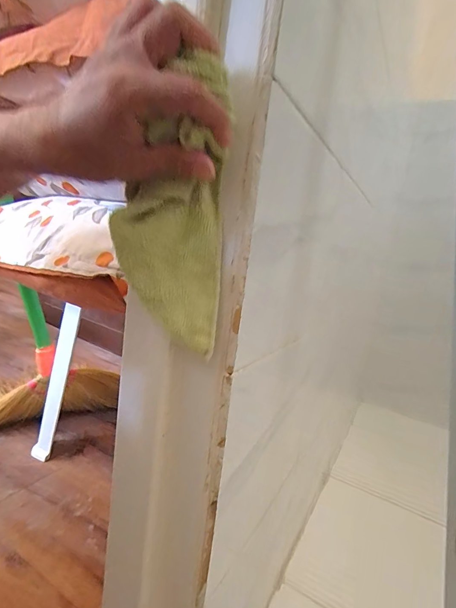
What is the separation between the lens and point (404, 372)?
46.74 inches

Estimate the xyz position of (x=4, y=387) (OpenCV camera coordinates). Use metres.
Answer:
(-0.614, 0.230, 0.936)

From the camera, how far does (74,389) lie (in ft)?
2.639

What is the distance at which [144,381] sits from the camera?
291 millimetres

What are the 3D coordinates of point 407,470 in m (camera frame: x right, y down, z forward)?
(0.427, 0.397, 0.811)

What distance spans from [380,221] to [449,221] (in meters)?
0.207

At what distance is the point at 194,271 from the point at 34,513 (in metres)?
0.560

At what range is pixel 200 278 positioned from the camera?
244mm

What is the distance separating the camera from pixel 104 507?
0.575 m

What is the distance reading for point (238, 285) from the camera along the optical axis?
0.788ft

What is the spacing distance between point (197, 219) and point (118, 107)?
0.268 ft

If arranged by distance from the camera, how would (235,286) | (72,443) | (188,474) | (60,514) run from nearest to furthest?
1. (235,286)
2. (188,474)
3. (60,514)
4. (72,443)

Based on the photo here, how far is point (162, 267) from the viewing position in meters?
0.243

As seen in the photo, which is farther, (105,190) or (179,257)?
(105,190)

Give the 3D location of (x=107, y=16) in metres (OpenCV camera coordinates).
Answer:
(-0.146, -0.349, 0.411)

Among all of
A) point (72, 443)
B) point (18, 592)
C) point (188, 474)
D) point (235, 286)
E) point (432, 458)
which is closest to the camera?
point (235, 286)

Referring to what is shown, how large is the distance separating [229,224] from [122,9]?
1.159 ft

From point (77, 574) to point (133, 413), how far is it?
34.0 centimetres

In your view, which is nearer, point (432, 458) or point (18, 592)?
point (18, 592)

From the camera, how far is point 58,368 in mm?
675

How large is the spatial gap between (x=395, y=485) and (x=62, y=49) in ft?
3.272

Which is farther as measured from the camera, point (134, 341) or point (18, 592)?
point (18, 592)

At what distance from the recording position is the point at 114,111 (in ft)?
0.614
